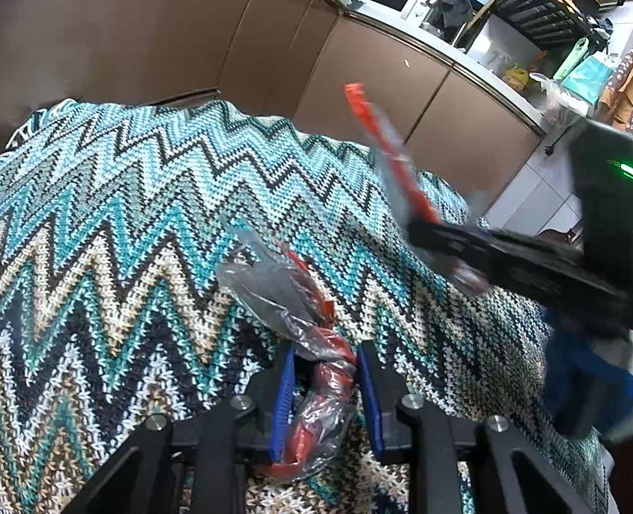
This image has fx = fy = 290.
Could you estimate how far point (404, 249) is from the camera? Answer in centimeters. 23.3
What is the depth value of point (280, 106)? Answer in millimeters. 901
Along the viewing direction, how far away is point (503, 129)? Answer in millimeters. 844
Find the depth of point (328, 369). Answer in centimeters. 10.4
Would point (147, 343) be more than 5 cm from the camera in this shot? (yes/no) Yes
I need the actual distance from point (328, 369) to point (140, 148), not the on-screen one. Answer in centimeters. 21.3
